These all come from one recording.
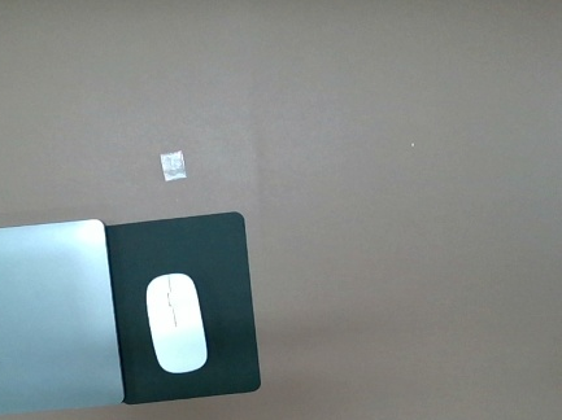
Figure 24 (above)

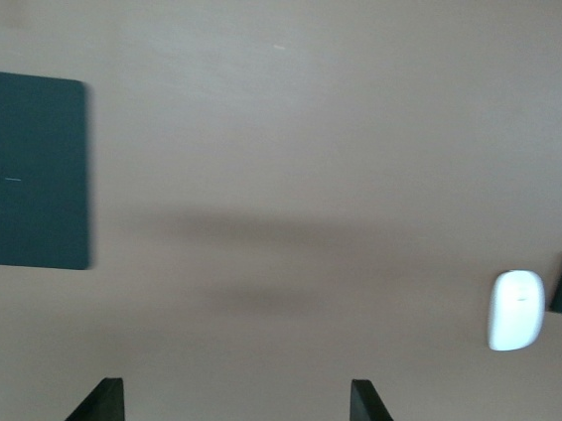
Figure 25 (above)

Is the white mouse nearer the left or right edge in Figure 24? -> left
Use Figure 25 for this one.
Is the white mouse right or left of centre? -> right
